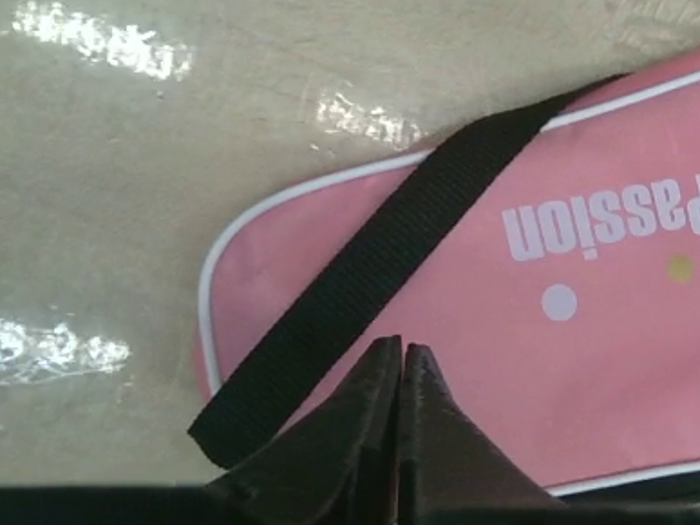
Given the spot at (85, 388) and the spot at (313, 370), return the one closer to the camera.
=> the spot at (313, 370)
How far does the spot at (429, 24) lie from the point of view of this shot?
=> ~0.216 meters
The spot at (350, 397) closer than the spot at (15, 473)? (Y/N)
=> Y
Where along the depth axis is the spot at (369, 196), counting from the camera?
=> ~0.195 meters
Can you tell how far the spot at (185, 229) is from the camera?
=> ~0.213 meters
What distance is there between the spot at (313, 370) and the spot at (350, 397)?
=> ~0.075 meters
